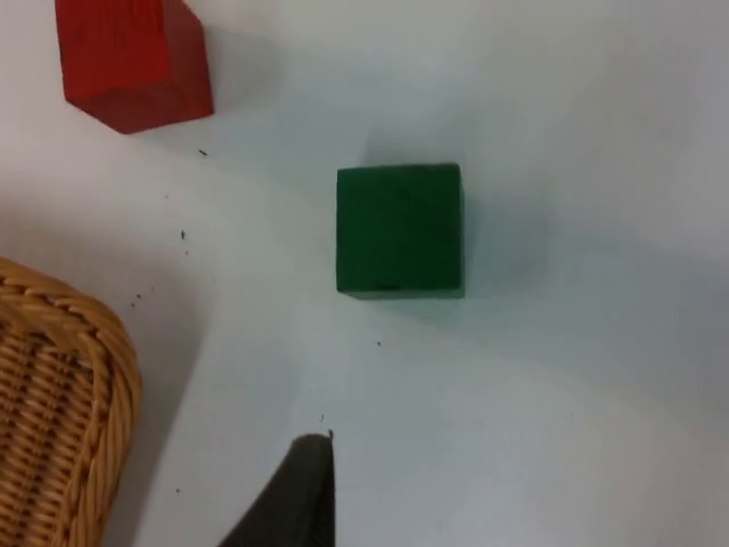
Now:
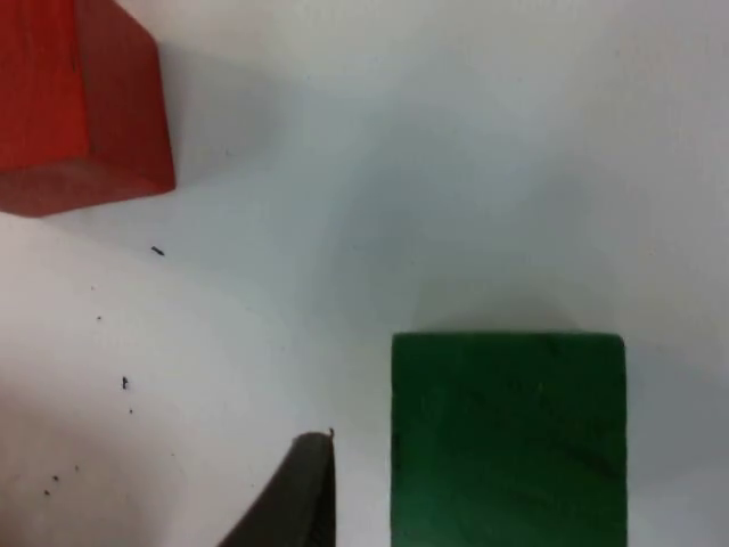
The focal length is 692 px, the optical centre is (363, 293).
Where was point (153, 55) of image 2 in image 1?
[201, 34]
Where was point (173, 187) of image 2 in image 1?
[212, 113]
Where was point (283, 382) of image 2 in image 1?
[280, 231]
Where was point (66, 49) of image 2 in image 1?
[156, 21]
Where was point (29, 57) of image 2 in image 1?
[135, 26]
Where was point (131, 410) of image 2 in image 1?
[187, 252]
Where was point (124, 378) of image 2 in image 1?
[182, 232]
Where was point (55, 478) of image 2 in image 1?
[138, 295]
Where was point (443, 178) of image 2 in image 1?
[379, 103]
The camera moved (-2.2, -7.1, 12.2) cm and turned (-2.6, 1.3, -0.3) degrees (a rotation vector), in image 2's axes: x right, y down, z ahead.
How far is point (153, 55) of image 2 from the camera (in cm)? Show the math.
Match in image 1: (201, 34)
Lens distortion: small
Corrected for the turn = (201, 34) rotated by (2.6, -1.3, 0.3) degrees = (183, -5)
Shift in y = -5 - 55 = -60 px
Pixels from centre = -5 - 293 = -298 px
Depth = (focal length * move down - pixels from centre * move ahead) / shift = (692 * (-7.1) - (-298) * 12.2) / (-60) = (-4913.2 - (-3635.6)) / (-60) = -1277.6 / (-60) = 21.3 cm
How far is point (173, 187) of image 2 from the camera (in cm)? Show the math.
Match in image 1: (212, 113)
Lens distortion: small
Corrected for the turn = (212, 113) rotated by (2.6, -1.3, 0.3) degrees = (194, 77)
Shift in y = 77 - 187 = -110 px
Pixels from centre = 77 - 293 = -216 px
Depth = (focal length * move down - pixels from centre * move ahead) / shift = (692 * (-7.1) - (-216) * 12.2) / (-110) = (-4913.2 - (-2635.2)) / (-110) = -2278 / (-110) = 20.7 cm
